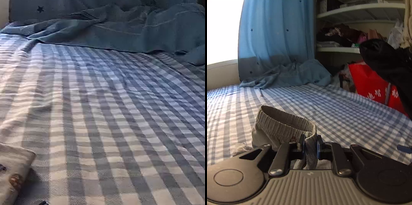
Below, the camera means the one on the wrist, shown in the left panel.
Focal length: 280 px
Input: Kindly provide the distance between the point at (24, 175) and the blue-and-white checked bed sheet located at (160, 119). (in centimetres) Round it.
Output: 26 centimetres
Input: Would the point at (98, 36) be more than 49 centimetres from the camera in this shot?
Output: yes
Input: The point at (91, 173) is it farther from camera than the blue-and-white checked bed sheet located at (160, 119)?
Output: no
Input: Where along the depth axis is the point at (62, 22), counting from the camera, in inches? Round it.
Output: 44 inches
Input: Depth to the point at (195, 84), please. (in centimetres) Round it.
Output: 65 centimetres
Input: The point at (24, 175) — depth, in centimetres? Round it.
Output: 23 centimetres
